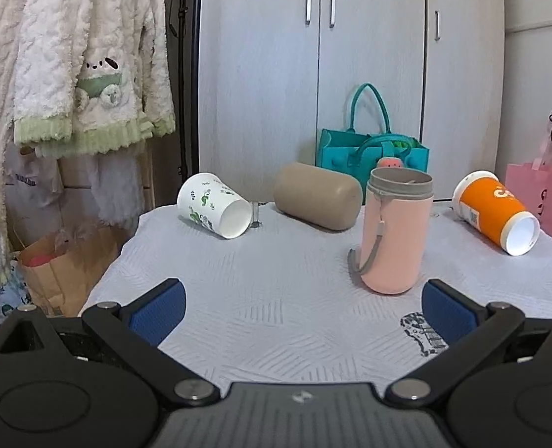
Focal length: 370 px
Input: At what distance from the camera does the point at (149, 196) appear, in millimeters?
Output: I'd say 1177 millimeters.
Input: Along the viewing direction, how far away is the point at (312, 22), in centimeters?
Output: Somewhere near 93.7 centimeters.
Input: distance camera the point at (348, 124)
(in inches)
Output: It's roughly 41.6 inches from the lens.
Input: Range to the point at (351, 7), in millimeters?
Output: 930 millimeters, roughly.
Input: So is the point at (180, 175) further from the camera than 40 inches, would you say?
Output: yes
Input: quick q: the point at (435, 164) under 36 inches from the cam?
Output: no
